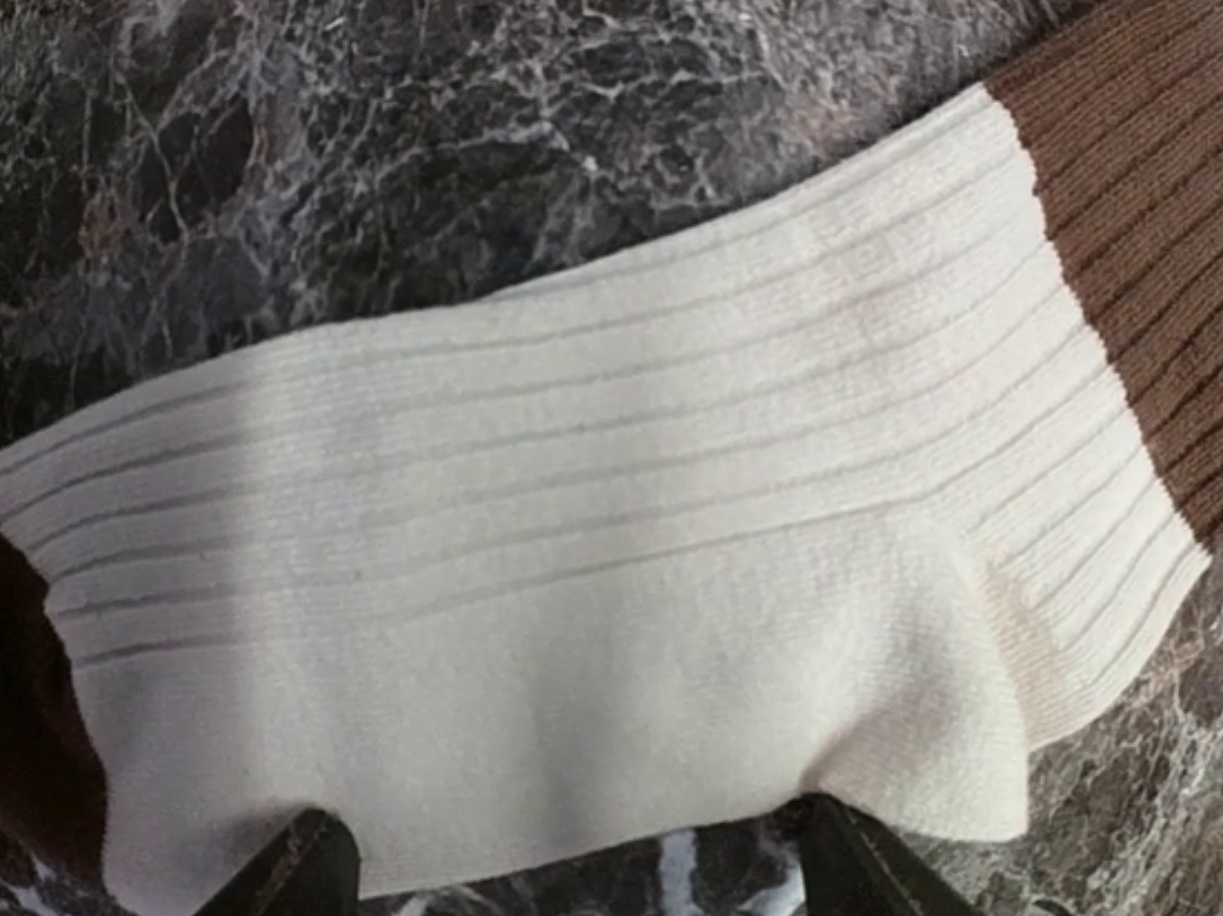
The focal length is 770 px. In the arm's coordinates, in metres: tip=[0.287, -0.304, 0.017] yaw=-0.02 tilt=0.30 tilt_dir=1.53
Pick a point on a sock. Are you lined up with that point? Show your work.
Sock: pixel (832, 490)
Spot straight below the gripper: (582, 838)
Offset right in the picture ≈ 0.030 m
Offset up in the picture ≈ 0.049 m
Picture right, in the arm's axes = (cos(yaw), sin(yaw)) = (cos(-0.02), sin(-0.02)) = (1.000, -0.020)
Picture up, in the arm's axes = (-sin(yaw), cos(yaw)) = (0.020, 1.000)
Move = offset right * picture right + offset up * picture up = 0.030 * (1.000, -0.020) + 0.049 * (0.020, 1.000) = (0.031, 0.048) m
Goal = tip + move = (0.287, -0.304) + (0.031, 0.048) = (0.318, -0.256) m
Length of the move = sqrt(0.031^2 + 0.048^2) = 0.057 m
Lined up (within 0.02 m)? 0.057 >= 0.02, so no
